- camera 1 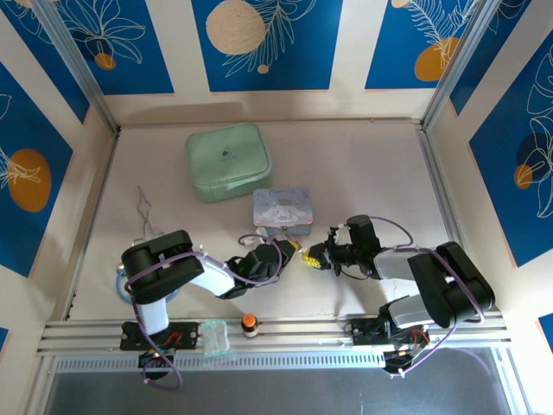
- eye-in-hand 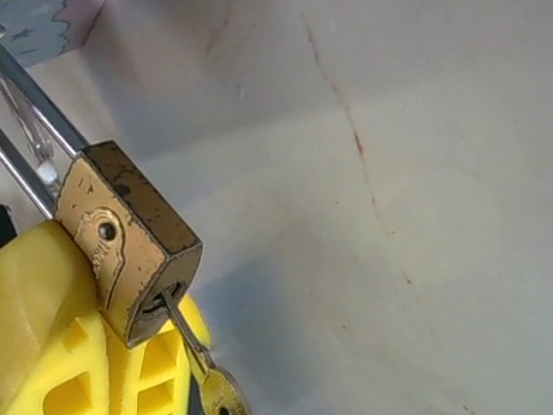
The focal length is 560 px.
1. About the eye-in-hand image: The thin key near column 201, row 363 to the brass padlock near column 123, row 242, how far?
around 25 millimeters
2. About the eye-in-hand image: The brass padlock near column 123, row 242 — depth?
around 92 millimeters
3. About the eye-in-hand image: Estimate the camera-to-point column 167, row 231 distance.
around 91 millimeters
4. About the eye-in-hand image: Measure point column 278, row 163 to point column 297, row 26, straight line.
around 31 millimeters
